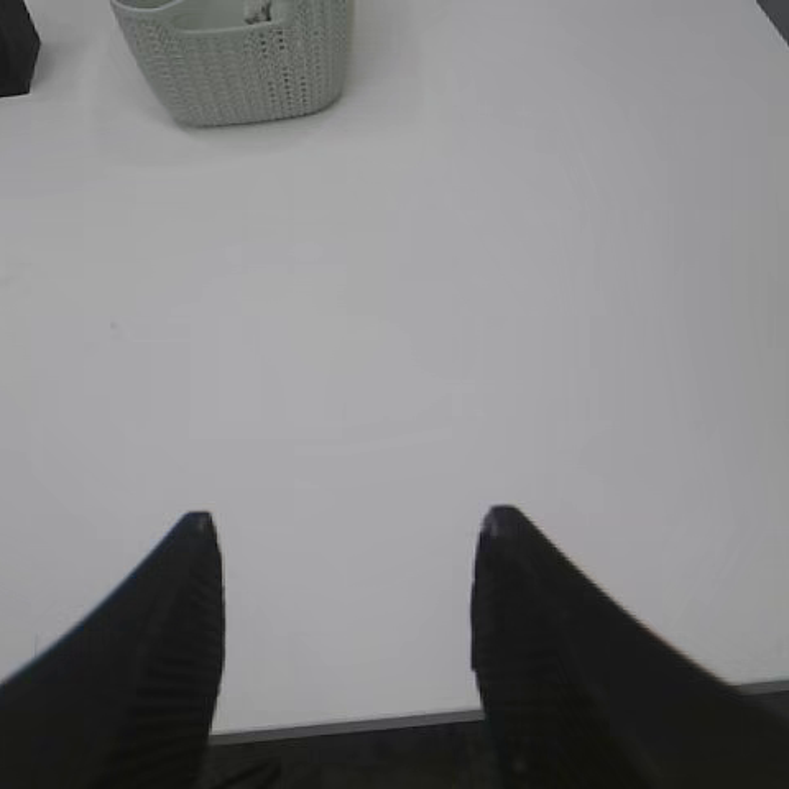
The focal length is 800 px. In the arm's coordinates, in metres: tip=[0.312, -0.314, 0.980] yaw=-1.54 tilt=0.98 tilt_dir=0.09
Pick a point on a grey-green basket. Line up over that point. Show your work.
Grey-green basket: at (240, 74)
Spot straight below the gripper: (386, 733)
Error right in the picture ~ -0.074 m
Error up in the picture ~ 0.378 m
Picture right, in the arm's axes = (cos(yaw), sin(yaw)) = (cos(-1.54), sin(-1.54)) = (0.031, -1.000)
Picture up, in the arm's axes = (-sin(yaw), cos(yaw)) = (1.000, 0.031)
Move = error right * picture right + error up * picture up = -0.074 * (0.031, -1.000) + 0.378 * (1.000, 0.031) = (0.376, 0.086) m
Goal = tip + move = (0.312, -0.314) + (0.376, 0.086) = (0.688, -0.228) m
Length of the move = sqrt(0.376**2 + 0.086**2) = 0.386 m
Lined up before moving (within 0.02 m)? 0.386 >= 0.02, so no
